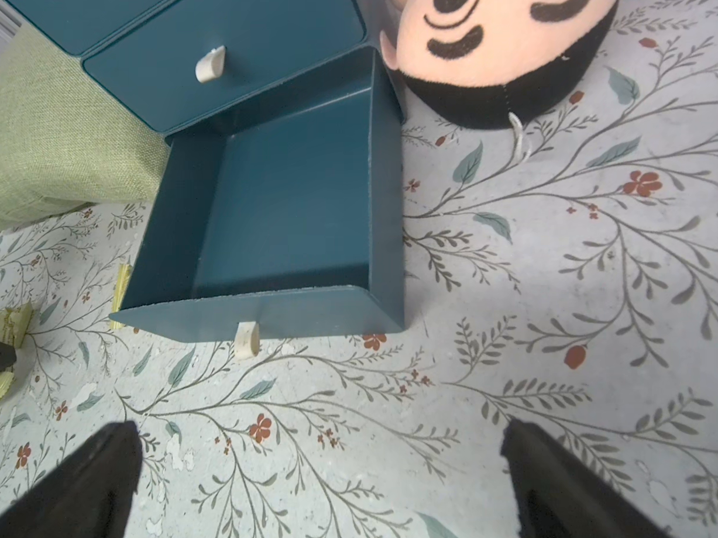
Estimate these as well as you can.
(1) Going to the plush toy at (510, 3) and then back again, does the gripper move rightward first, in the camera's view?
Solution: Yes.
(2) Which direction, left or right, in the camera's frame, would you tell someone to slide the plush toy at (510, 3) so it sits level with the gripper side to side?
Solution: Left.
